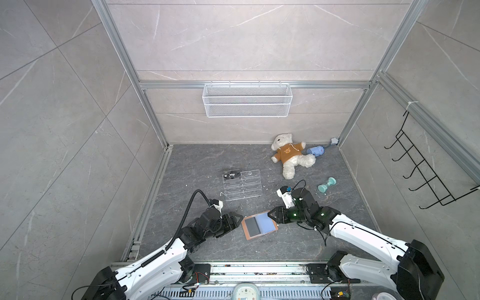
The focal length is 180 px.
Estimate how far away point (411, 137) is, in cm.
75.0
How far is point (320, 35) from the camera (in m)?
0.784
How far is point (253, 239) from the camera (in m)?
0.839
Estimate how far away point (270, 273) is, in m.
0.764
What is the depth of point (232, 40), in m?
0.788
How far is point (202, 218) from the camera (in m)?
0.619
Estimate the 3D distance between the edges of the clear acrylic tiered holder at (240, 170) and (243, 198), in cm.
15.1
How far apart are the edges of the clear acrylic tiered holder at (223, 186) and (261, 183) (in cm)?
20.5
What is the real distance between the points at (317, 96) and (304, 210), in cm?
67.1
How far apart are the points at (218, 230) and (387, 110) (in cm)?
93.8
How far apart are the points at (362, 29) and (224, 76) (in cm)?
62.9
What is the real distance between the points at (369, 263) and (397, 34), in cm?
91.0
